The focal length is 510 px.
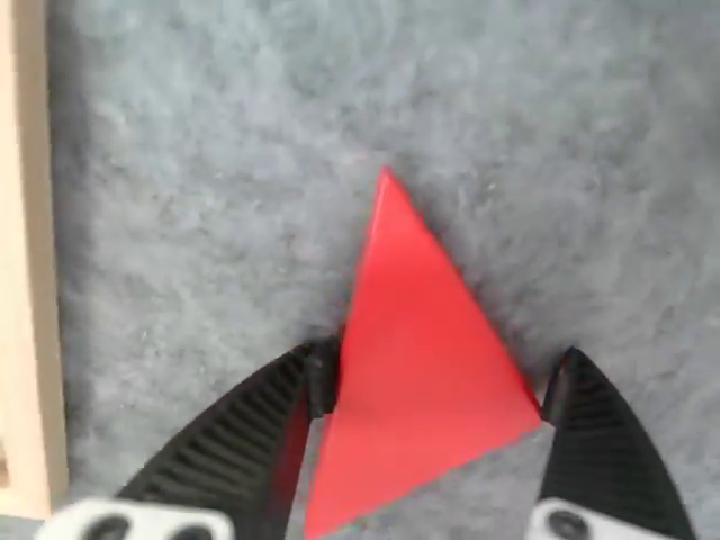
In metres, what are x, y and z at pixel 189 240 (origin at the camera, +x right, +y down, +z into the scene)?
(-0.035, -0.005, 0.108)

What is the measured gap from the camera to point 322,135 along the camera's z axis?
9.8 centimetres

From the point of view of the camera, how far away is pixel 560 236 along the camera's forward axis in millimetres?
106

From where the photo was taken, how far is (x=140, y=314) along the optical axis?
0.379 ft

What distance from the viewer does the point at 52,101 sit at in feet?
0.32

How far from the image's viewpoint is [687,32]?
0.09m

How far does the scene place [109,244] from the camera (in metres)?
0.11

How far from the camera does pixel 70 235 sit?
108 mm

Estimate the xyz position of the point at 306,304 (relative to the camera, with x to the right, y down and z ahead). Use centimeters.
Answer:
(-1.1, 0.9, 11.4)

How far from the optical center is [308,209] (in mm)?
105

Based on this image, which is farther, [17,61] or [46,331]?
[46,331]

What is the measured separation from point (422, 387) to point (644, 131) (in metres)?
0.07

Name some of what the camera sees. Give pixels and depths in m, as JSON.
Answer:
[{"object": "red triangle", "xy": [416, 361], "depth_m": 0.111}]

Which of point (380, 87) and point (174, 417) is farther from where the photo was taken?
point (174, 417)

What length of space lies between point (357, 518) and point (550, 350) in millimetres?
70

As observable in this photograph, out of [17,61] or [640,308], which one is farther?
[640,308]

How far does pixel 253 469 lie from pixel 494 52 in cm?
8.3

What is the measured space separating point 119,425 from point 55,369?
2.2 cm
